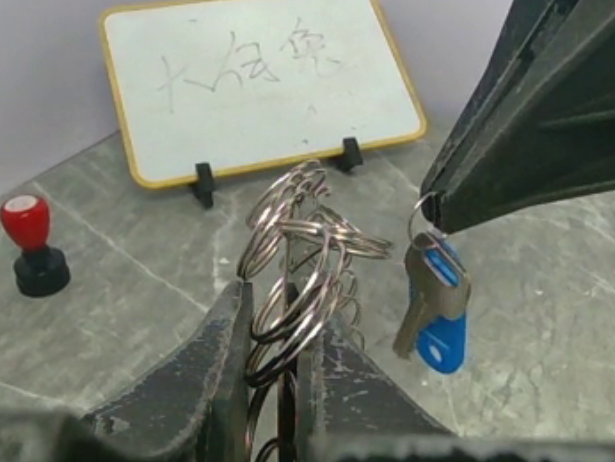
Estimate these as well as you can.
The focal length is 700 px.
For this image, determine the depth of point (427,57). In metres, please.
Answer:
The estimated depth of point (427,57) from the camera is 0.84 metres.
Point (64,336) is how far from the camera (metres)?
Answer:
Measured from the camera, point (64,336) is 0.51 metres away.
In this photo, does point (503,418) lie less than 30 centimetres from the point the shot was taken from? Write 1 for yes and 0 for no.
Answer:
0
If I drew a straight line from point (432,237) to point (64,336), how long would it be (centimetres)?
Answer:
Taking depth into account, point (432,237) and point (64,336) are 39 centimetres apart.
